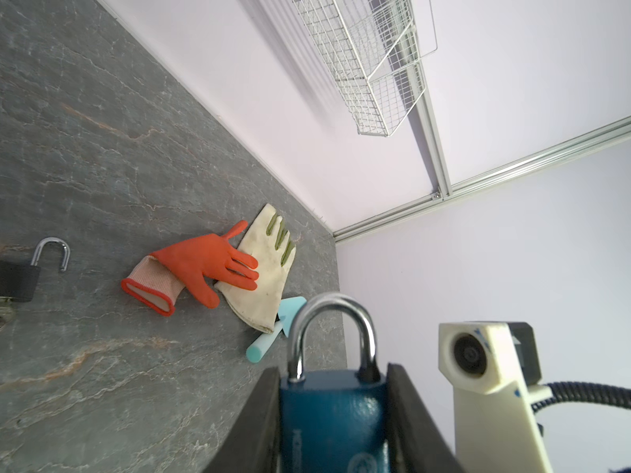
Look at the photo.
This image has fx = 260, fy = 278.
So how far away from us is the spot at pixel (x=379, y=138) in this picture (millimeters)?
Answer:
665 mm
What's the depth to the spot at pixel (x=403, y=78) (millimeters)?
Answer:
516 mm
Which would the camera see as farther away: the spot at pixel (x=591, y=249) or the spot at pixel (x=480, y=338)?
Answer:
the spot at pixel (x=591, y=249)
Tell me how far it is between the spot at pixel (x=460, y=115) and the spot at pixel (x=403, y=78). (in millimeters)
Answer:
186 mm
